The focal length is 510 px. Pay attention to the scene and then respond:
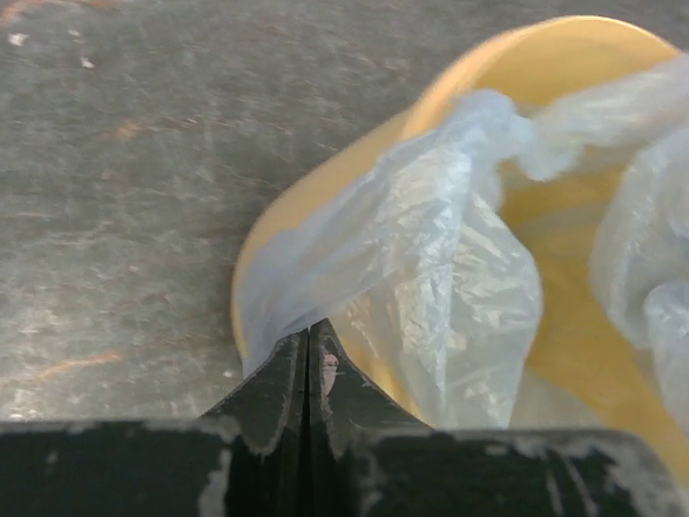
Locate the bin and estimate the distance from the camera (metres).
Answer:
(538, 47), 0.206 metres

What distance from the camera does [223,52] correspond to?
411 millimetres

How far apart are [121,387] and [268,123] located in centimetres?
23.5

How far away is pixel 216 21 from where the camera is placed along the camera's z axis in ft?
1.348

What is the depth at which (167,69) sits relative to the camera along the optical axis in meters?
0.391

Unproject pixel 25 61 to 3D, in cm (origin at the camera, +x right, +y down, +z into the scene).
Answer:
(-23.0, -14.2, 35.1)

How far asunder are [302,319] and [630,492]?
11.5cm

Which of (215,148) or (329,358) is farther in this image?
(215,148)

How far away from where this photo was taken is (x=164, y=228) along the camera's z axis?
37.8 centimetres

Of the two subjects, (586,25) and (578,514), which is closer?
(578,514)

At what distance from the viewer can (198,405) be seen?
0.374m

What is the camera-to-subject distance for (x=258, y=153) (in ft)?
1.355

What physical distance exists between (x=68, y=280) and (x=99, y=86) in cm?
14.6

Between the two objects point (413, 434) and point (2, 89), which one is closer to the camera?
point (413, 434)

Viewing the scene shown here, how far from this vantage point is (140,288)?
366mm

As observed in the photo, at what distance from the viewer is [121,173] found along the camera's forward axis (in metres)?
0.369

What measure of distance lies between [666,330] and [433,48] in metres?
0.371

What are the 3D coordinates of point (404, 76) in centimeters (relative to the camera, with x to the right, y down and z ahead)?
(5.5, -16.8, 47.6)
